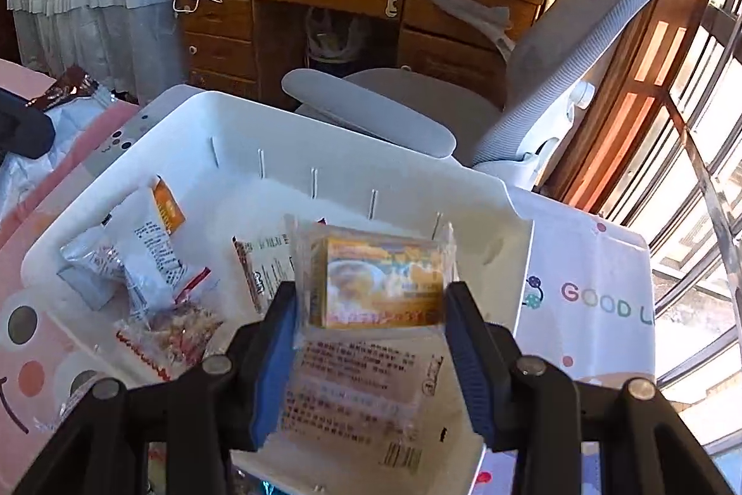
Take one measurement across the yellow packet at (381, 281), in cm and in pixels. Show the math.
Physical size ≈ 4.6 cm
Edges: (298, 281), (448, 282)
Size in pixels = √((448 − 298)² + (282 − 281)²) = 150 px
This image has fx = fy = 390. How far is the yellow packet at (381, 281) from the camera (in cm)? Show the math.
Distance from the camera = focal length × physical size / size in pixels = 390 × 4.6 / 150 = 12.0 cm
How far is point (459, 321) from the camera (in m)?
0.097
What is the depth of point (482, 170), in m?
0.532
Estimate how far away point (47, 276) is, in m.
0.209
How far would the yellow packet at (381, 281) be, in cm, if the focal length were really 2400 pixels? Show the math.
Distance from the camera = focal length × physical size / size in pixels = 2400 × 4.6 / 150 = 73.6 cm
